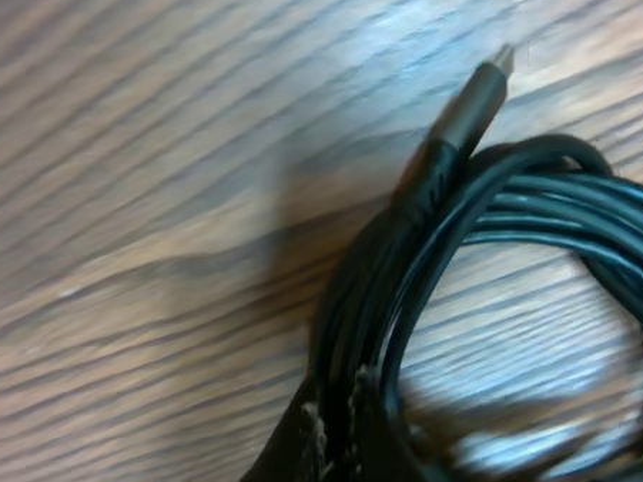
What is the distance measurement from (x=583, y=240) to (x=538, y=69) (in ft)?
0.137

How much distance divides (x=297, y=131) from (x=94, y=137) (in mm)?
52

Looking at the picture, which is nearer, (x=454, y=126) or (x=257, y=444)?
(x=454, y=126)

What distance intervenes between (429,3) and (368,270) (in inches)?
2.52

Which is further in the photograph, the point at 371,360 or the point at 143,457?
the point at 143,457

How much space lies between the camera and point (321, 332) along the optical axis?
114 millimetres

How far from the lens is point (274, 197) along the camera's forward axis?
4.64 inches

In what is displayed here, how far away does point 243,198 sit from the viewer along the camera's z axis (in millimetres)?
119

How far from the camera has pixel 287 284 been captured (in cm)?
12.1

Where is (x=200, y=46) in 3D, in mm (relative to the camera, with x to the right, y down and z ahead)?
(-29, -47, 114)

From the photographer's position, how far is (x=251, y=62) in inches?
4.46

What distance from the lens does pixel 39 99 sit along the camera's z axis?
121mm

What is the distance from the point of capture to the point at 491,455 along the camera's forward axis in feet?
0.401

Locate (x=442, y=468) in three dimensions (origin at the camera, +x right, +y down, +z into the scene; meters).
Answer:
(0.033, 0.061, 0.123)

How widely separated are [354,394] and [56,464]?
0.106 metres

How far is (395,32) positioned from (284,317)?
0.249 feet

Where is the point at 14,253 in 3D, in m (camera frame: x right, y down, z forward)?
(-0.082, 0.003, 0.128)

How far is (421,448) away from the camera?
0.124m

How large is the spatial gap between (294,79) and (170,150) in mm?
36

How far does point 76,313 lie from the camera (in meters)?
0.129
